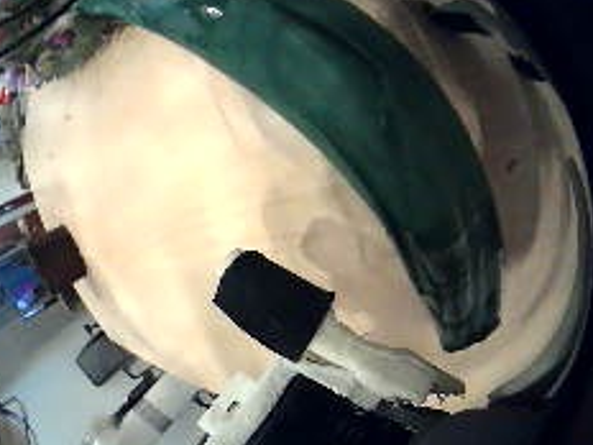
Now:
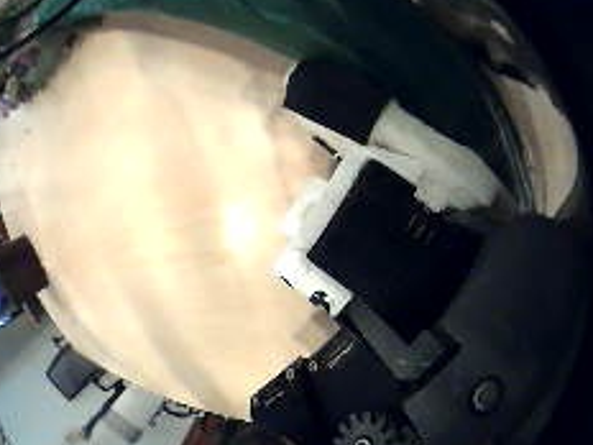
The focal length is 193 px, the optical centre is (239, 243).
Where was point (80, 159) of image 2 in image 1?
[125, 142]
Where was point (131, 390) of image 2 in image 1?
[165, 379]
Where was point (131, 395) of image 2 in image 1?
[165, 384]
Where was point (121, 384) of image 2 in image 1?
[151, 373]
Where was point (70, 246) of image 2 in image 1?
[112, 235]
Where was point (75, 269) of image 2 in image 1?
[116, 259]
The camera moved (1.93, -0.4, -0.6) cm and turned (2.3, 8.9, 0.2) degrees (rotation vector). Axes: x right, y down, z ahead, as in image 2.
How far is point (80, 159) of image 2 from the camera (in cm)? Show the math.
Match in image 1: (125, 142)
Lens distortion: too large to triangulate
Depth ≈ 10.3 cm
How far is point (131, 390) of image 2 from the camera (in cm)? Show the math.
Match in image 1: (165, 379)
Lens distortion: too large to triangulate
Depth ≈ 35.5 cm
